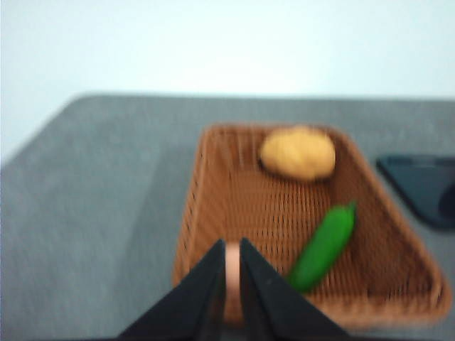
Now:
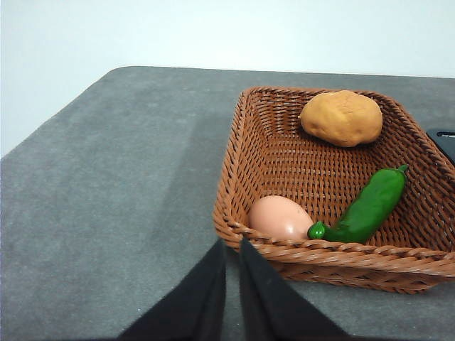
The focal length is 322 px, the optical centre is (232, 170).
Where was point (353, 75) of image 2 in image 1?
[312, 101]
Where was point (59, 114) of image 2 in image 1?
[17, 152]
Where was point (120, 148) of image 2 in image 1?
[82, 189]
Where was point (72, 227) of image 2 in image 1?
[32, 283]
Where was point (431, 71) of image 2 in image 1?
[383, 95]
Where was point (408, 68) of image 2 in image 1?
[362, 93]
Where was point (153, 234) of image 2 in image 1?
[116, 285]
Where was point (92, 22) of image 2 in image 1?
[52, 52]
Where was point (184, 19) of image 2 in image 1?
[146, 49]
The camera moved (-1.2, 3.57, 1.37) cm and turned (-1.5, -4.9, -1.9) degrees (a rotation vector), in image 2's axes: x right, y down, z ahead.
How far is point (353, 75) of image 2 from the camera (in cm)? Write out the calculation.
In image 1: (312, 101)
Lens distortion: small
With the camera's turn undone = (312, 101) rotated by (1.5, 4.9, 1.9) degrees = (345, 93)
Disparity in y = 93 - 75 = 18 px
Pixels from centre = 93 - 170 = -77 px
Depth = (focal length * move down - pixels from centre * move ahead) / disparity = (322 * 3.57 - (-77) * 1.37) / 18 = (1149.54 - (-105.49)) / 18 = 1255.03 / 18 = 69.7 cm
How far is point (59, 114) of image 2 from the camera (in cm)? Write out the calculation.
In image 1: (17, 152)
Lens distortion: small
With the camera's turn undone = (17, 152) rotated by (1.5, 4.9, 1.9) degrees = (55, 138)
Disparity in y = 138 - 114 = 24 px
Pixels from centre = 138 - 170 = -32 px
Depth = (focal length * move down - pixels from centre * move ahead) / disparity = (322 * 3.57 - (-32) * 1.37) / 24 = (1149.54 - (-43.84)) / 24 = 1193.38 / 24 = 49.7 cm
